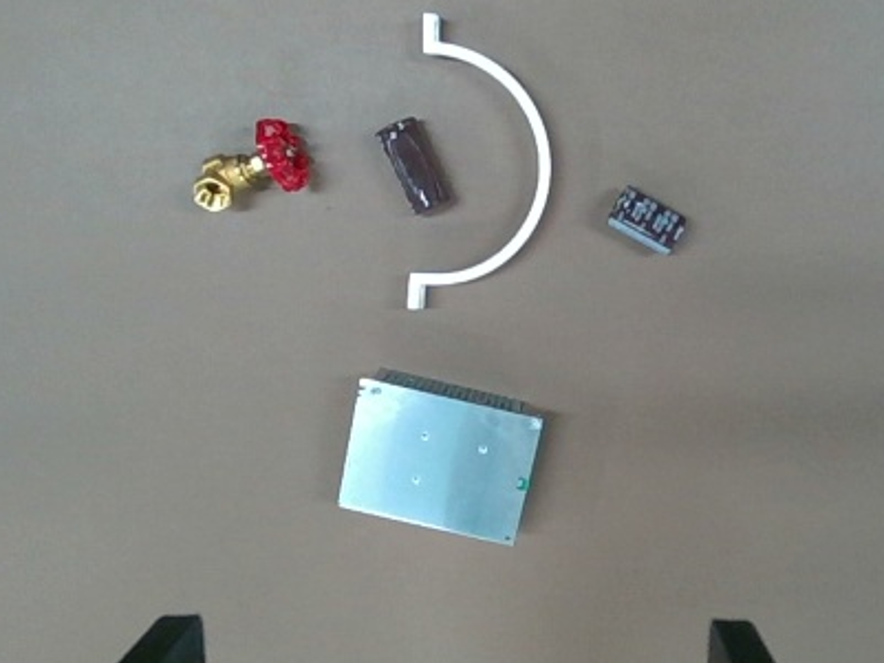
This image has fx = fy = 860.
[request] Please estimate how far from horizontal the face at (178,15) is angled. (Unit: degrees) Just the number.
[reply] 0
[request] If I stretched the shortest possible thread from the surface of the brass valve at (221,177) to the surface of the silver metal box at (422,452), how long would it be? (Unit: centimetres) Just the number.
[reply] 14.8
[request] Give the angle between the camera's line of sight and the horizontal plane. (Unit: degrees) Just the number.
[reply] 77
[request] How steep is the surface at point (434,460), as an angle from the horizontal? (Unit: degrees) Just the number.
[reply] 0
